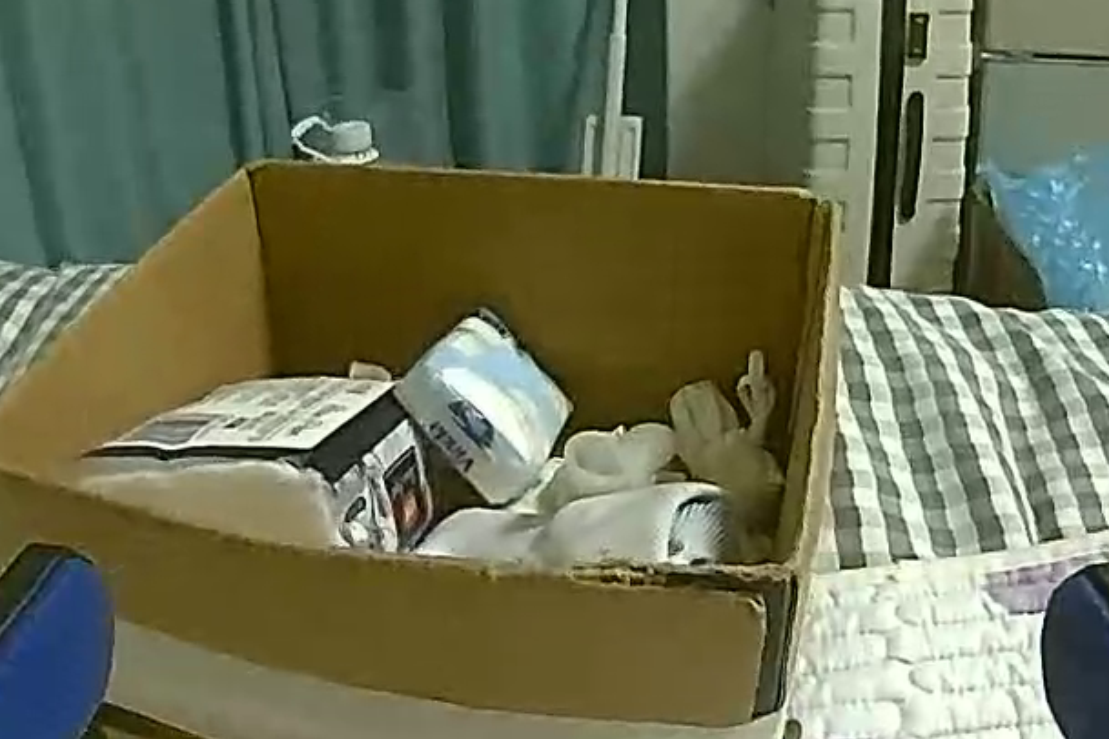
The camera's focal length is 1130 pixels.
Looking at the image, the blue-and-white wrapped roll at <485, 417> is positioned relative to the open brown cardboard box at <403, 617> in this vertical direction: up.
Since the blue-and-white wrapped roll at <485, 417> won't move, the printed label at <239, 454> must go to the right in the image to meet it.
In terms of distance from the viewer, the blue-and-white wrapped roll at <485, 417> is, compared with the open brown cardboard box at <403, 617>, farther.
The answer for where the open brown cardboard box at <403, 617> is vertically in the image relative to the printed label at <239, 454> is down.
